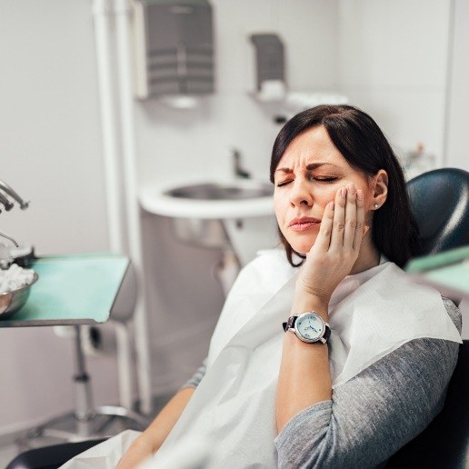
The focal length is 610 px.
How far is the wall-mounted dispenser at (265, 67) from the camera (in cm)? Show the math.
Edge pixels: (254, 33), (259, 95)
True size: about 26.3 cm
Size in the image = sqrt((259 - 254)^2 + (95 - 33)^2) = 62 px
Distance from the camera = focal length * true size / size in the image = 610 * 26.3 / 62 = 258.8 cm
